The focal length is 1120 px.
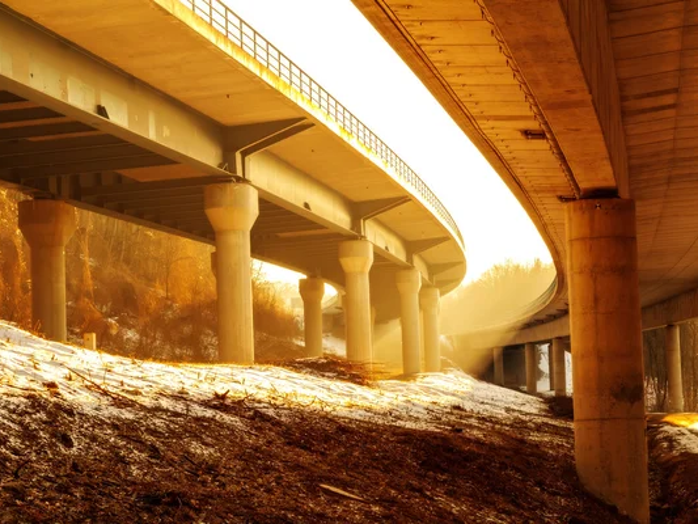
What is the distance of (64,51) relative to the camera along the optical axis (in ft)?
82.2

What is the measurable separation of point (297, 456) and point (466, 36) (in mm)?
6423

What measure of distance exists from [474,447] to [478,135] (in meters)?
6.39

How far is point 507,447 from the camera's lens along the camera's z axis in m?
21.1

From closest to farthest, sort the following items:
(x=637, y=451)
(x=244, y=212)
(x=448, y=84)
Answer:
(x=448, y=84)
(x=637, y=451)
(x=244, y=212)

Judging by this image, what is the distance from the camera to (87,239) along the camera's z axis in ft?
204

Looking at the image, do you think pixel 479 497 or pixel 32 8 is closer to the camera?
pixel 479 497

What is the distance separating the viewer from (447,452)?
18134 millimetres

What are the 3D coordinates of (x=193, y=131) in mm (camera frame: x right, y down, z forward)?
(-4370, -3654, 31346)

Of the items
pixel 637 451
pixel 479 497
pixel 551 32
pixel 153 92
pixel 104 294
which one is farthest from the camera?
pixel 104 294

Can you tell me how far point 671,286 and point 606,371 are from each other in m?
32.1

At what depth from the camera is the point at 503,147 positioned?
16.7 meters

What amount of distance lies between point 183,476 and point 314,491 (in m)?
1.64

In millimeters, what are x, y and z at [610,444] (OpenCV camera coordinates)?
(4370, 3048, 18623)

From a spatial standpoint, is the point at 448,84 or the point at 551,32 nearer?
the point at 551,32

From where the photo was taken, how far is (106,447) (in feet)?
39.6

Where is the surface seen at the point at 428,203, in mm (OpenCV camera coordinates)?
(3798, -2771, 53110)

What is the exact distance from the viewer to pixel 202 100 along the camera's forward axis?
30501 millimetres

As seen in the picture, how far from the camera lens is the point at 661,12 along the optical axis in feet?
41.0

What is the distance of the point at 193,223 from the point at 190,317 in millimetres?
22246

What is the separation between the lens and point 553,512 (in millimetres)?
15809

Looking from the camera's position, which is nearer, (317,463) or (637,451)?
(317,463)

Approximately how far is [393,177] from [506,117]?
96.9 feet
